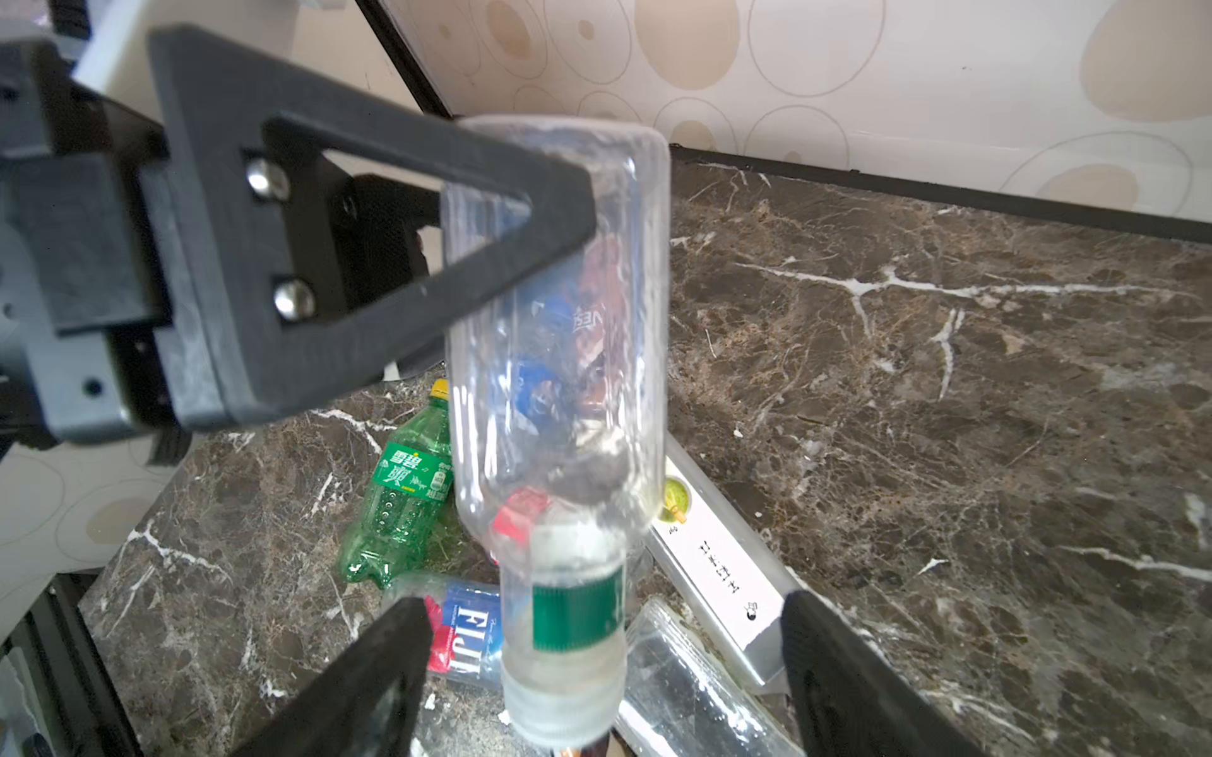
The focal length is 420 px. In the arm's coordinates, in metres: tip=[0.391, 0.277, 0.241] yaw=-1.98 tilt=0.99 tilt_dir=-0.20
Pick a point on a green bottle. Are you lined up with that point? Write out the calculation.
Green bottle: pixel (385, 545)
Going straight down, the gripper lands at: (694, 614)
Offset right in the image ≈ -0.229 m
Offset up in the image ≈ 0.047 m
Image right, in the arm's axes = (cos(yaw), sin(yaw)) = (cos(-1.98), sin(-1.98)) = (-0.398, -0.917)
Image up, in the arm's axes = (-sin(yaw), cos(yaw)) = (0.917, -0.398)
Move = offset right × image right + offset up × image up = -0.229 × (-0.398, -0.917) + 0.047 × (0.917, -0.398) = (0.134, 0.191) m
Target = tip + move = (0.391, 0.277) + (0.134, 0.191) = (0.525, 0.468) m
Length of the move = √(0.134² + 0.191²) = 0.233 m
Lined up (within 0.02 m)? 0.233 ≥ 0.02, so no
